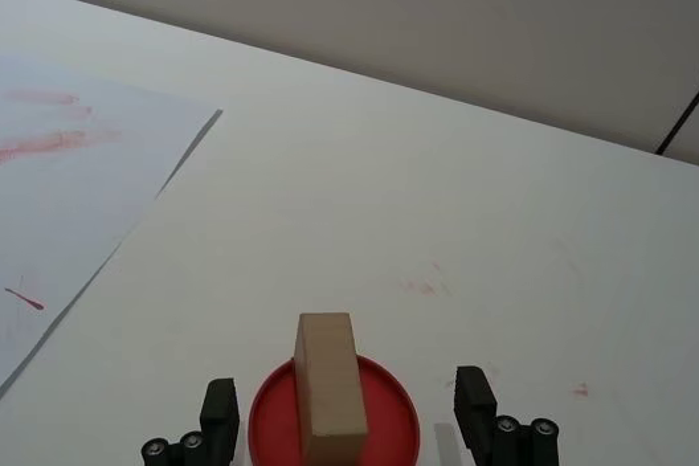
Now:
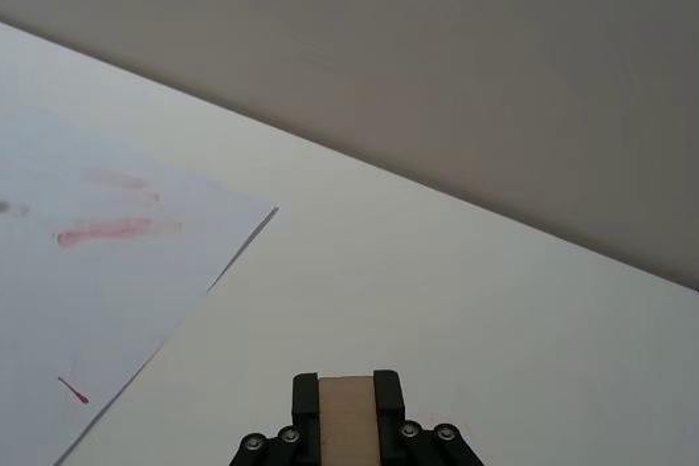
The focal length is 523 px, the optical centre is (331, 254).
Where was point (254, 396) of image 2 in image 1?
[223, 286]
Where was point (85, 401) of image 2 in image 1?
[40, 308]
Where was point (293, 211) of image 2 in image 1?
[240, 111]
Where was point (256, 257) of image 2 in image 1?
[206, 158]
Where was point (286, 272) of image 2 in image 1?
[241, 168]
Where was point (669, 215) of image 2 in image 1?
[620, 73]
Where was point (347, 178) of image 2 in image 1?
[293, 76]
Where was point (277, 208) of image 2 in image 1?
[220, 110]
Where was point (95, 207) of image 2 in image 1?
[22, 124]
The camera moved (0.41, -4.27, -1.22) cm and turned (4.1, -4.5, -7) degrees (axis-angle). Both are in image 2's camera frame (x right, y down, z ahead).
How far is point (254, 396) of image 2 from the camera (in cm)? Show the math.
Match in image 1: (223, 286)
Lens distortion: small
Corrected for the turn = (223, 286) rotated by (-4.1, 4.5, 7) degrees = (259, 312)
Shift in y = 312 − 396 = -84 px
Pixels from centre = 312 − 254 = 58 px
Depth = (focal length × move down − pixels from centre × move ahead) ÷ shift = (523 × (-4.27) − 58 × (-1.22)) ÷ (-84) = (-2233.21 − (-70.76)) ÷ (-84) = -2162.45 ÷ (-84) = 25.7 cm
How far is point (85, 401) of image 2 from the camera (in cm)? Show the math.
Match in image 1: (40, 308)
Lens distortion: small
Corrected for the turn = (40, 308) rotated by (-4.1, 4.5, 7) degrees = (83, 311)
Shift in y = 311 − 401 = -90 px
Pixels from centre = 311 − 254 = 57 px
Depth = (focal length × move down − pixels from centre × move ahead) ÷ shift = (523 × (-4.27) − 57 × (-1.22)) ÷ (-90) = (-2233.21 − (-69.54)) ÷ (-90) = -2163.67 ÷ (-90) = 24.0 cm
